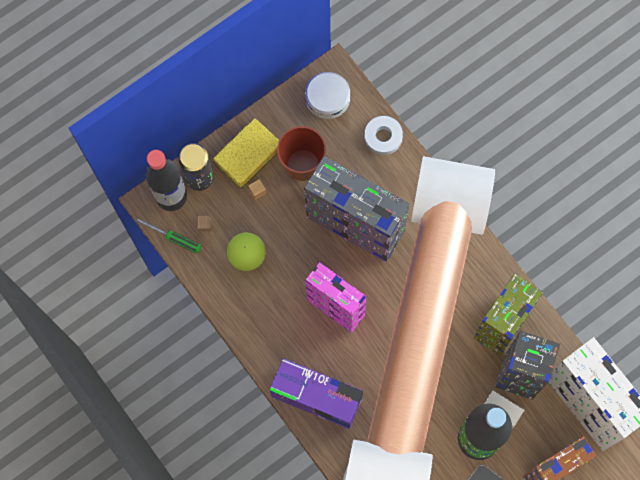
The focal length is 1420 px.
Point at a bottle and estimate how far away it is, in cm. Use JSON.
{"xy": [484, 431], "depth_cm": 231.7}
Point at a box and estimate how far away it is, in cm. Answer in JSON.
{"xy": [562, 462], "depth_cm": 235.3}
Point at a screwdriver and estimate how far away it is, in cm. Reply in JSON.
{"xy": [176, 238], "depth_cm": 262.4}
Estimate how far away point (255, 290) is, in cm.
261.7
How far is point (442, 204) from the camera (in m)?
2.100
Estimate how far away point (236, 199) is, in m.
2.661
